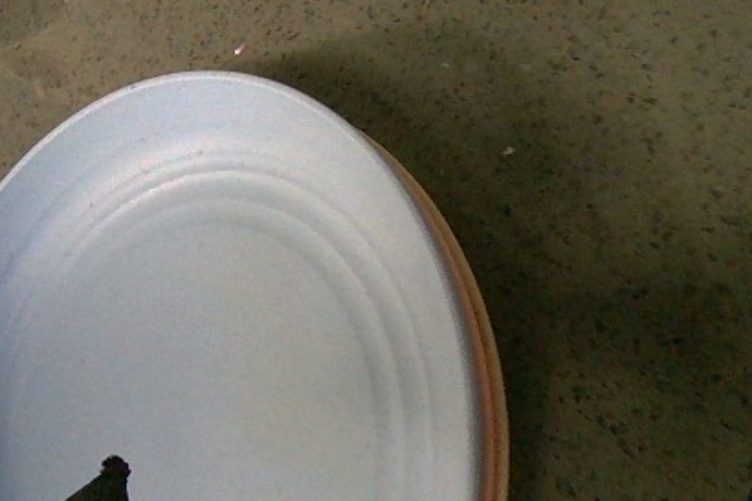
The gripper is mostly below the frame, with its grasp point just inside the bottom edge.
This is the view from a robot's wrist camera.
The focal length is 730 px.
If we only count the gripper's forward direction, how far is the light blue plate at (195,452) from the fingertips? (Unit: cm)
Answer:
9.8
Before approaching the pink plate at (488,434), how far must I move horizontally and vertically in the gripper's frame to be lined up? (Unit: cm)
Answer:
right by 1.9, then down by 3.3
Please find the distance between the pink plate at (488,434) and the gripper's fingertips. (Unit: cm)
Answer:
6.6
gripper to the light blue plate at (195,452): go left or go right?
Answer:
left
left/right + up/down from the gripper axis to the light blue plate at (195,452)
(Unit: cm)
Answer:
left by 6.1, then down by 7.4
